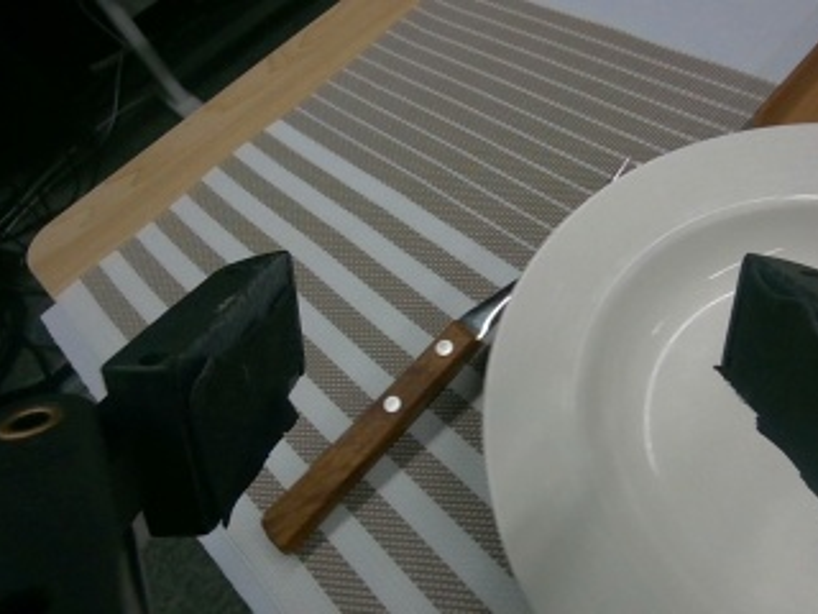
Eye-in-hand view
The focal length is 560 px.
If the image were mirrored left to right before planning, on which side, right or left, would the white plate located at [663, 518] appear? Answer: left
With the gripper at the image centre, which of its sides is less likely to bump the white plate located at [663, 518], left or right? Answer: left
